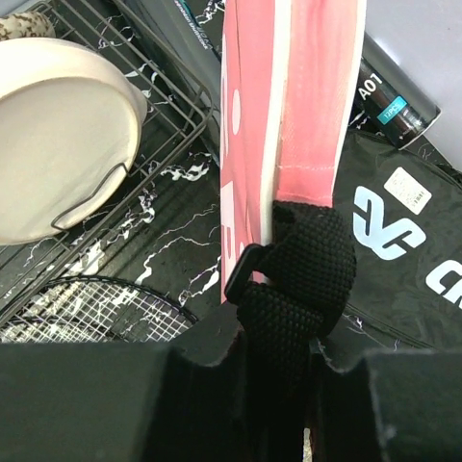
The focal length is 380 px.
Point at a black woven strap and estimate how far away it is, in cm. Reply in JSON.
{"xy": [307, 265], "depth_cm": 9.1}
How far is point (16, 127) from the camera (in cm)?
25.7
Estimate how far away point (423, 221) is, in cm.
49.4
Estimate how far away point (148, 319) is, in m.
0.400
